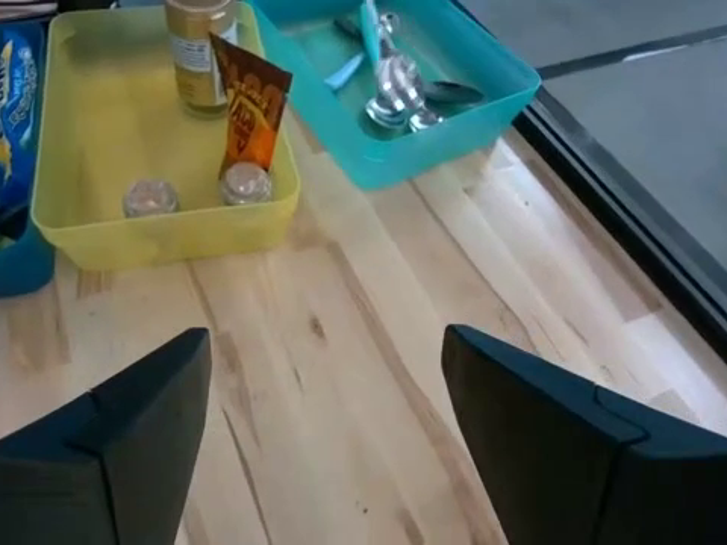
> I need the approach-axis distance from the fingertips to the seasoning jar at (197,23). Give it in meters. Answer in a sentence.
To be level with the seasoning jar at (197,23), the gripper must still advance 0.340 m.
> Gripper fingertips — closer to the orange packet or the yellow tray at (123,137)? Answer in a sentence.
Of the yellow tray and the orange packet, the fingertips are closer to the orange packet.
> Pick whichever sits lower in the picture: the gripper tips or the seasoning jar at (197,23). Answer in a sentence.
The gripper tips are lower in the picture.
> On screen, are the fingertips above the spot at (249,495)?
Yes.
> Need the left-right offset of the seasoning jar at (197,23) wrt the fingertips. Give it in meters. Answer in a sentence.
In the left-right direction, the seasoning jar at (197,23) is displaced from the claw by 0.086 m left.
